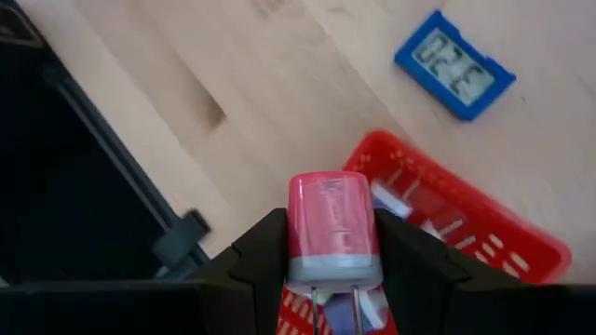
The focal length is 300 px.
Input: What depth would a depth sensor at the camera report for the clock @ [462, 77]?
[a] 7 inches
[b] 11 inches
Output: a
